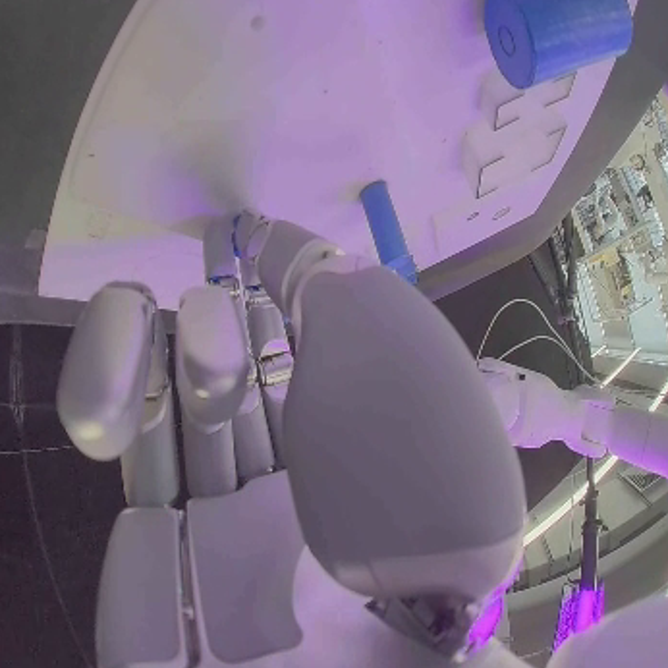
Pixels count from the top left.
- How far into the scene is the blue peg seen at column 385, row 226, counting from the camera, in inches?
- Roughly 5.2 in
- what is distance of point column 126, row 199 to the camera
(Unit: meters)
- Roughly 0.095 m
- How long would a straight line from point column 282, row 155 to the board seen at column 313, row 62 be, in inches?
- Roughly 1.7 in
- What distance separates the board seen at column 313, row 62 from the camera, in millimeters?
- Roughly 75 mm
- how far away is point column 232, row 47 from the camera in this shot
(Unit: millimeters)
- Roughly 60 mm
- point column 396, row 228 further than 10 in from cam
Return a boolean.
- False
